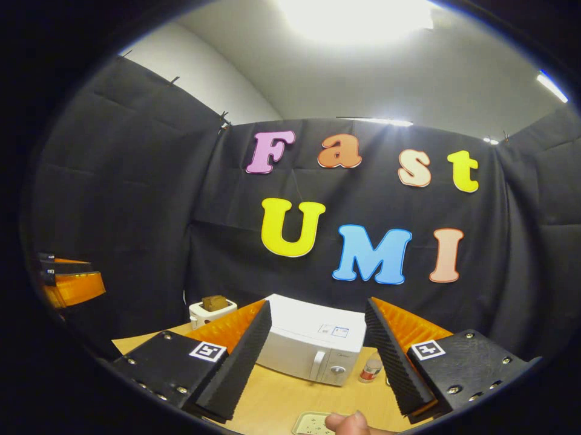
Query: How long would a straight line from the microwave near 310,341 to the small white toaster near 212,310 be?
1. 5.4 inches 2. 3.2 inches 3. 9.3 inches 4. 15.8 inches
Result: 4
Query: How long would a straight line from the spot at 365,200 to the handle near 317,365 be?
1. 29.9 inches 2. 62.7 inches
Result: 1
Query: How long would a straight line from the spot at 412,97 to the spot at 448,177 be?
1. 69.1 inches 2. 120.6 inches
Result: 1
Query: How long would a straight line from the spot at 295,309 to the spot at 463,302 be?
1. 16.0 inches 2. 30.7 inches
Result: 2
